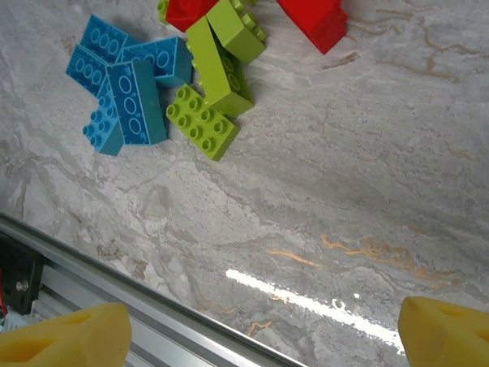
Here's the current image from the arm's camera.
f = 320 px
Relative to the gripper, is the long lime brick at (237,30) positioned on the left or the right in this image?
left

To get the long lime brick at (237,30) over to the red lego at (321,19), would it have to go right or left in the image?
right

